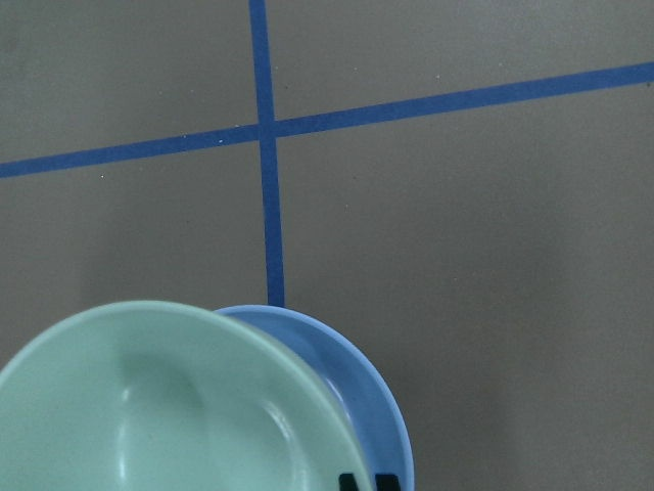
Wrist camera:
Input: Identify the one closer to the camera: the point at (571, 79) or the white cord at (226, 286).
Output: no white cord in view
Input: How far off is the green bowl at (153, 408) from whoever took this picture?
Output: 195 mm
Input: Could you estimate how far the point at (283, 67) is from the camera?
Output: 277 mm
Input: camera to the point at (551, 37) distance pls
Output: 248 mm
